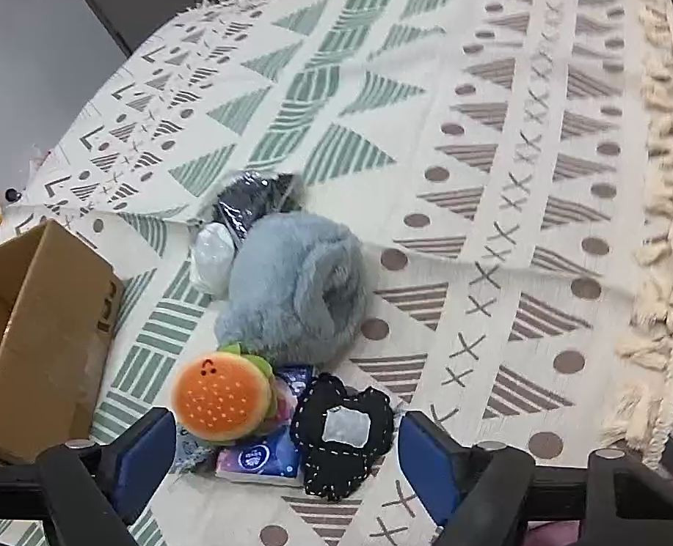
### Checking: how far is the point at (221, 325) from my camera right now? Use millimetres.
306 millimetres.

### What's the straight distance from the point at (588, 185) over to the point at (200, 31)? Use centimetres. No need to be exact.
58 centimetres.

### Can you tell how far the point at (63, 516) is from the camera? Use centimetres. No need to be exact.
6 centimetres.

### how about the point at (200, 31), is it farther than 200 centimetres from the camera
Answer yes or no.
No.

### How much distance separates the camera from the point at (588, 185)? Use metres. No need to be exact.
0.34 metres.

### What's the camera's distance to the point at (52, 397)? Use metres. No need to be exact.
0.34 metres.

